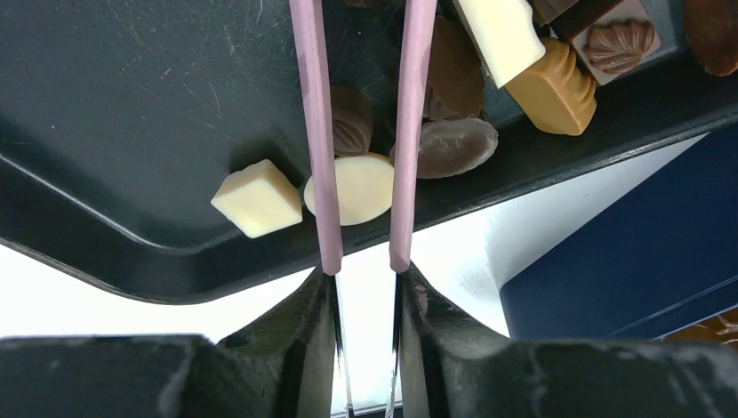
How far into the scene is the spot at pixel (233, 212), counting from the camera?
15.3 cm from the camera.
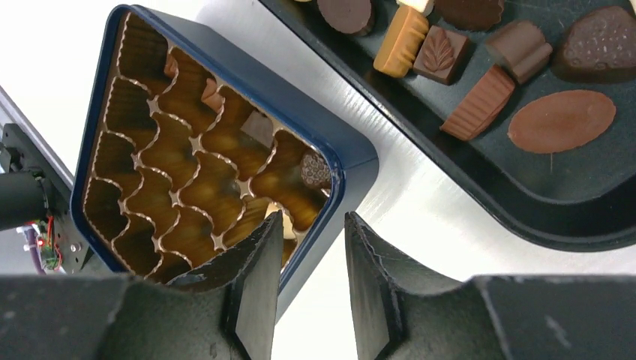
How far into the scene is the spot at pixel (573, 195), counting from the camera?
15.1 cm from the camera.
